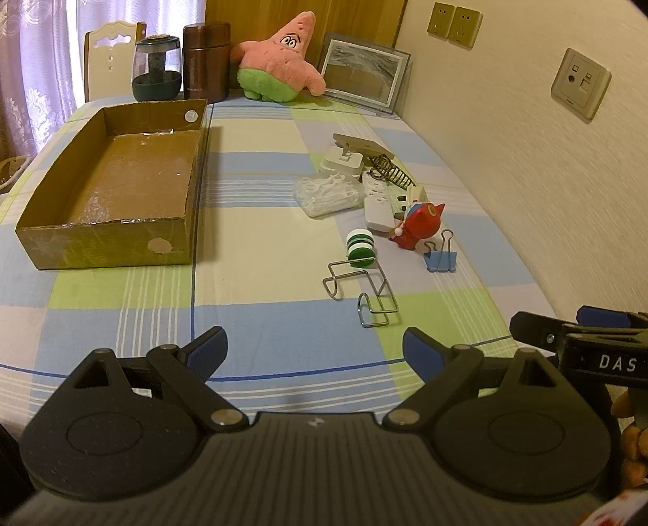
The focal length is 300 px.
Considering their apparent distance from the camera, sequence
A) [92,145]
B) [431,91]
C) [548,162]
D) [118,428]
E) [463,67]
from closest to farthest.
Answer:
[118,428] → [548,162] → [92,145] → [463,67] → [431,91]

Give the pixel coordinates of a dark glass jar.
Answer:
[156, 68]

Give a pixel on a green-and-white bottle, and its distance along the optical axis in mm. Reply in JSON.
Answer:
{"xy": [361, 247], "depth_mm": 318}

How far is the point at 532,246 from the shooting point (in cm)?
38.1

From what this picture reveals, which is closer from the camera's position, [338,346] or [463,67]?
[338,346]

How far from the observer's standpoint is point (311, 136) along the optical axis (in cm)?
53.9

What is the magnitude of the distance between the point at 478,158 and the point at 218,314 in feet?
1.646

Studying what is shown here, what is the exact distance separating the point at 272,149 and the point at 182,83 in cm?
37.7

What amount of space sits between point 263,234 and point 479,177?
1.329ft

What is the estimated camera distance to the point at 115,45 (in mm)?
845

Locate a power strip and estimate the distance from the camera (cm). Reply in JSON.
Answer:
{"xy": [376, 203], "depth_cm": 39.4}

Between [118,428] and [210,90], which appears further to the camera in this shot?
[210,90]

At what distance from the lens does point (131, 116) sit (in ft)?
1.443

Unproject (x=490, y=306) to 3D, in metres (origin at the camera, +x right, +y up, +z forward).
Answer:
(0.216, -0.062, 0.327)

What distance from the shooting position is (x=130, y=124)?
45.0 centimetres

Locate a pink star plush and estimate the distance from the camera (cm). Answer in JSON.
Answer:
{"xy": [280, 64], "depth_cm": 55.0}

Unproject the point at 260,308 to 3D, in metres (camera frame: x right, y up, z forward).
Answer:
(-0.053, -0.050, 0.281)

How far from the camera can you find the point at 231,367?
237 mm

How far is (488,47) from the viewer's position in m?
0.383

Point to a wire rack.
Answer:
(363, 297)

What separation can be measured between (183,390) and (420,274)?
31.8 cm

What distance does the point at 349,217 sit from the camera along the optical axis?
39.3 centimetres

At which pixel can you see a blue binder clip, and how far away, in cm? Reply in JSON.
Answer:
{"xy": [440, 255], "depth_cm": 35.0}
